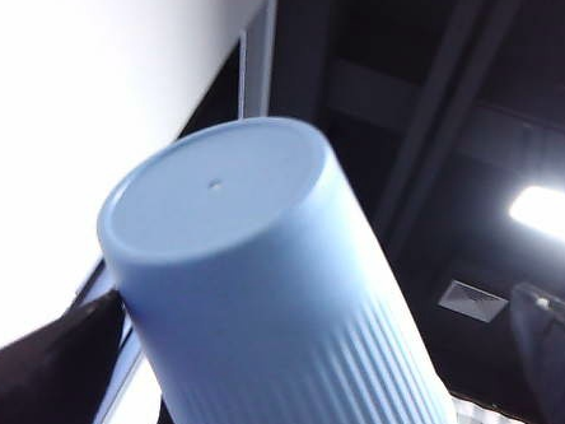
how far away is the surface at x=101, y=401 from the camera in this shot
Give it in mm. I'd say 116 millimetres.
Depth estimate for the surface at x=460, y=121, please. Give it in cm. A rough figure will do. Close to 273 centimetres.
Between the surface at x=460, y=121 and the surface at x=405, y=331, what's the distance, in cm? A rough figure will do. Approximately 278 centimetres.
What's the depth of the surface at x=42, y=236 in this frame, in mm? Looks like 1202 millimetres.
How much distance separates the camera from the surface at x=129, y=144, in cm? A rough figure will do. 144 centimetres.
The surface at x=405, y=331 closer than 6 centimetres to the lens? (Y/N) N
